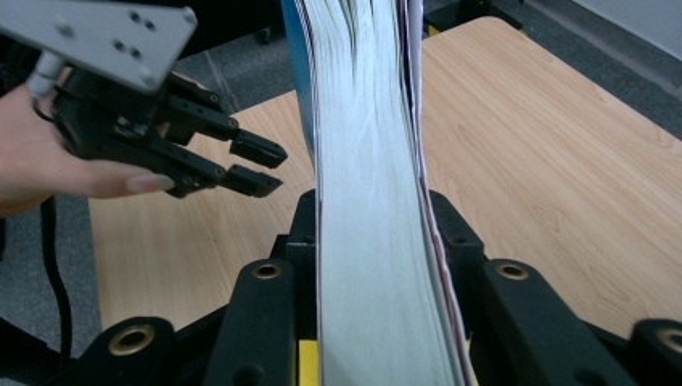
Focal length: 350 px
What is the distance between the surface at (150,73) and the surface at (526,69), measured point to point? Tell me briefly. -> The surface at (526,69) lies at a distance from the surface at (150,73) of about 44.6 centimeters.
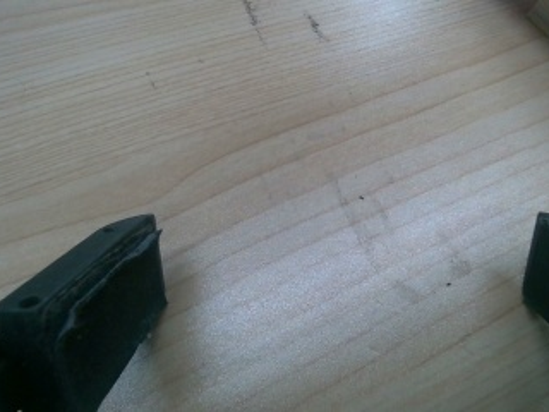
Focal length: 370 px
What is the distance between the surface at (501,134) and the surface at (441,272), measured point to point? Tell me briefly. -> The surface at (441,272) lies at a distance from the surface at (501,134) of about 5.2 centimeters.
